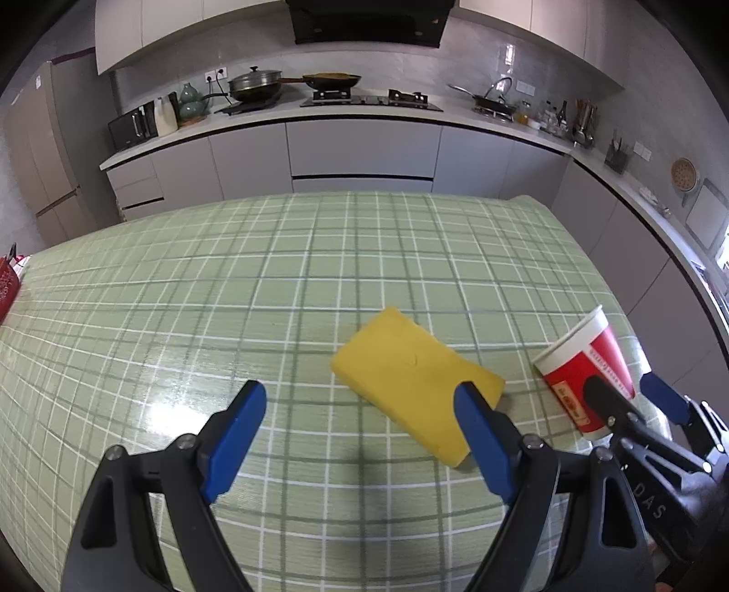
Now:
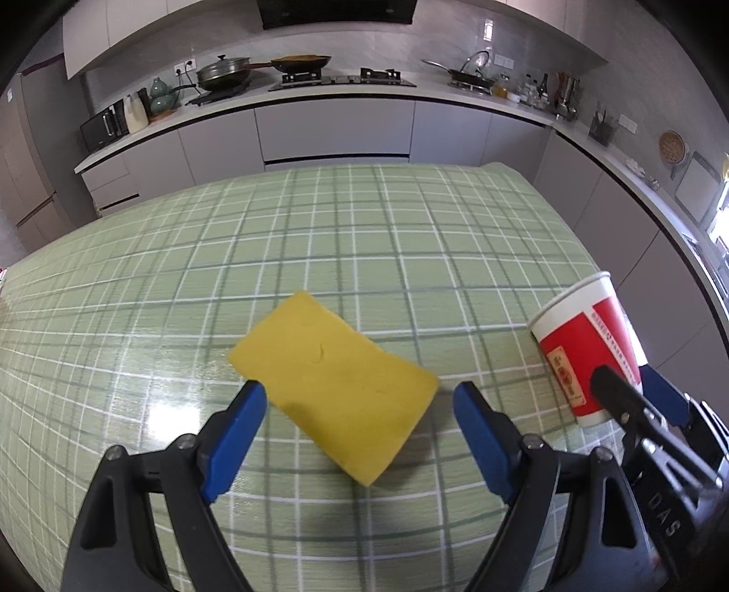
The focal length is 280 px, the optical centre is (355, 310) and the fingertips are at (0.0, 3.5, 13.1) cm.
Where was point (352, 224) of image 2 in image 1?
[379, 249]
